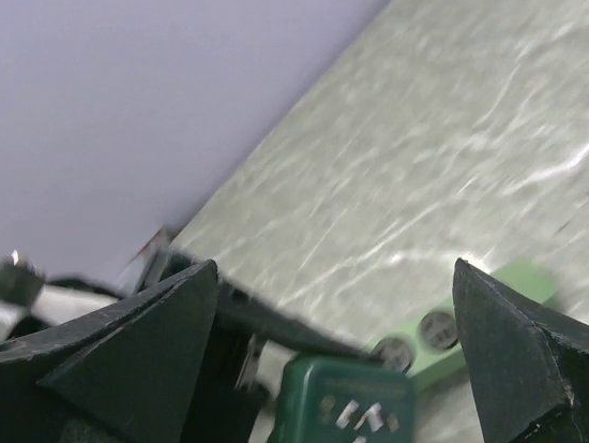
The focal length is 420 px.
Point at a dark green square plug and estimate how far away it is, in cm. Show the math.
Position in the image: (345, 414)
Edge pixels: (276, 417), (413, 417)
Size in the image = 413 − 276 = 137 px
Physical size ≈ 6.5 cm
Depth = focal length × physical size ÷ size in the image = 420 × 6.5 ÷ 137 = 19.9 cm
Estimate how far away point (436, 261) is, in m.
0.426
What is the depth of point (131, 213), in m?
0.740
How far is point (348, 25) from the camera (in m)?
0.775
